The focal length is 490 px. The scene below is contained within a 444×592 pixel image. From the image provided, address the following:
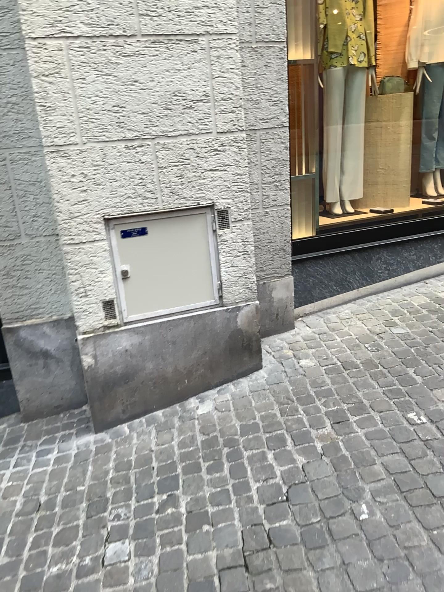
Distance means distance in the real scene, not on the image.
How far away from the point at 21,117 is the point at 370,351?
2189 millimetres

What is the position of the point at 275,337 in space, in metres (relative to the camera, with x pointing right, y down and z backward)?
(0.34, 0.30, -3.08)

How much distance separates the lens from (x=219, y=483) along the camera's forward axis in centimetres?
203

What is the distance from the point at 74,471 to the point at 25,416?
0.71 meters

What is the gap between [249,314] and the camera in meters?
2.68

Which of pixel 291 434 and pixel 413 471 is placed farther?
pixel 291 434

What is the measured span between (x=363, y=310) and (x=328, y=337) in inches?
17.6

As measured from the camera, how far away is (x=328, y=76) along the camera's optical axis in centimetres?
349

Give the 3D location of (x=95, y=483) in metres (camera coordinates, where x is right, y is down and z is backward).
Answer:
(-0.56, 0.86, -2.18)

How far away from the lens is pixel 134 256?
7.97 feet

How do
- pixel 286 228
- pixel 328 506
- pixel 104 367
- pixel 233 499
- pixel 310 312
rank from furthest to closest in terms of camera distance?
pixel 310 312 > pixel 286 228 > pixel 104 367 > pixel 233 499 > pixel 328 506

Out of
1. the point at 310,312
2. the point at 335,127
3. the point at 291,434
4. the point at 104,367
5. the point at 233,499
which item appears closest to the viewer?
the point at 233,499

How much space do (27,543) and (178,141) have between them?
6.04ft

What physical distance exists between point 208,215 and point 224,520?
4.61 feet

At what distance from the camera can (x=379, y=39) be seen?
4148 mm

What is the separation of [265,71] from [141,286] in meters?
1.36

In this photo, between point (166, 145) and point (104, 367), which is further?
point (104, 367)

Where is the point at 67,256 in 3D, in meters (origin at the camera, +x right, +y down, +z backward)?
(-0.72, -0.15, -2.32)

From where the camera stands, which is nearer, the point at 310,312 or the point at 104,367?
the point at 104,367

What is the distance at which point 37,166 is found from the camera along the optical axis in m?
2.43

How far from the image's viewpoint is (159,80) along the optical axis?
227 centimetres

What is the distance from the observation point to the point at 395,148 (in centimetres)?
388

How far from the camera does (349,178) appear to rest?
150 inches
